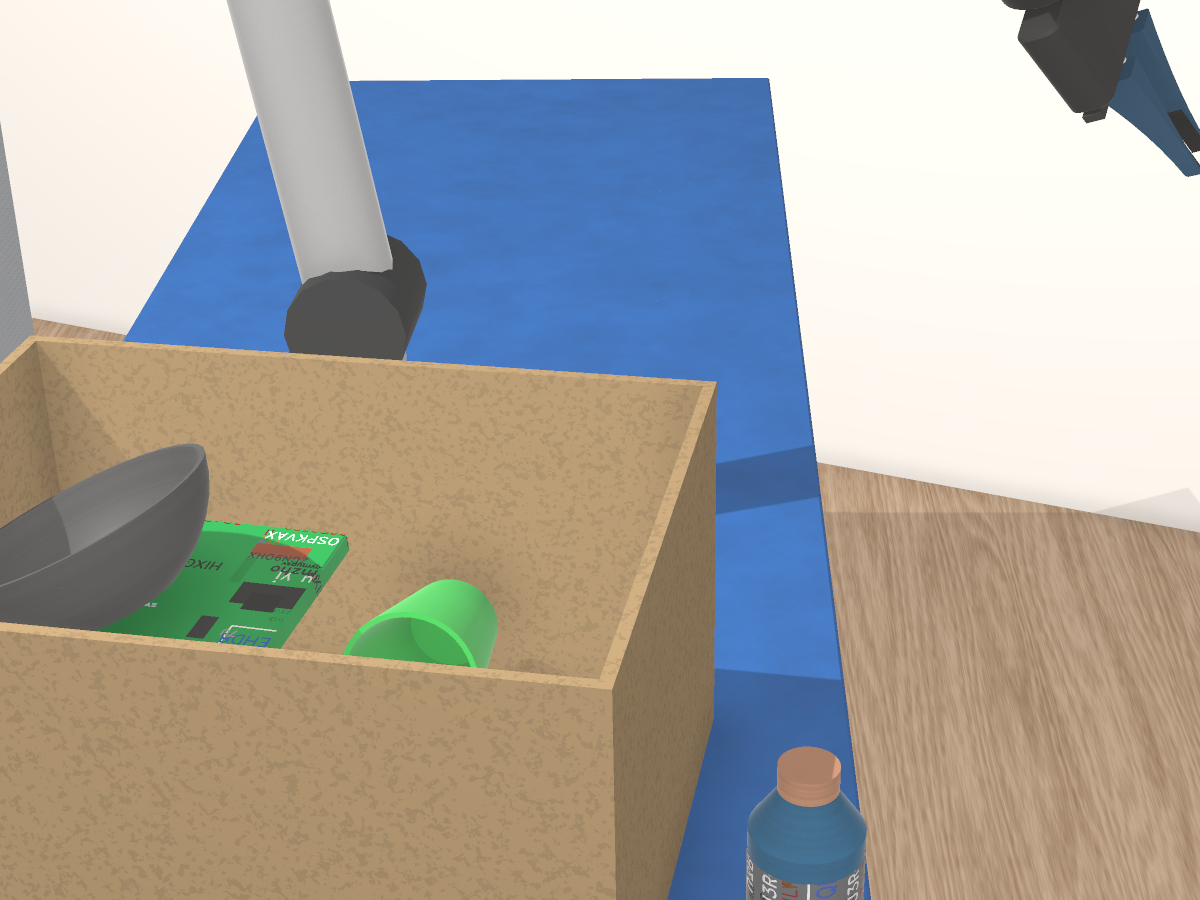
(1) whats closer to the camera the spot at pixel x=341, y=512 or the bottle near x=806, y=834
Solution: The bottle near x=806, y=834, it seems.
(2) From the viewpoint of this shot, is the bowl near x=114, y=559 under 78 in away?
Solution: yes
(3) Depth-wise, which is further back, the spot at pixel x=822, y=584 or the spot at pixel x=809, y=349?
Solution: The spot at pixel x=809, y=349 sits farther back.
(4) What's farther from the viewpoint: the spot at pixel x=116, y=834 or the spot at pixel x=401, y=198?
Solution: The spot at pixel x=401, y=198, by depth.
(5) Range to the spot at pixel x=341, y=612? Report lengths in inches. Roughly is fine.
Solution: The depth is 48 in.
(6) What's the distance to the spot at pixel x=589, y=889 from the camera position? Report lengths in inches. Roughly is fine.
Solution: About 35 in.
